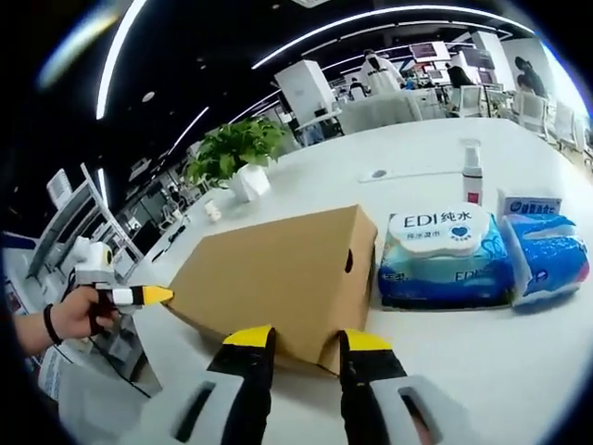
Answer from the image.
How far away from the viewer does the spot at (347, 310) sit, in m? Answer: Approximately 0.127 m.
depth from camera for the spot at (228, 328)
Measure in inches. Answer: It's 5.4 in away.
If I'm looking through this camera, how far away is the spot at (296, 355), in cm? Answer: I'd say 10.2 cm.
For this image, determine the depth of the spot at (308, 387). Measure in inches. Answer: About 6.2 in.
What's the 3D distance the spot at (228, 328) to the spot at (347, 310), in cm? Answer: I get 9.5 cm.
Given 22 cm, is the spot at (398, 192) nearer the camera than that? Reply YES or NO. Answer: NO.
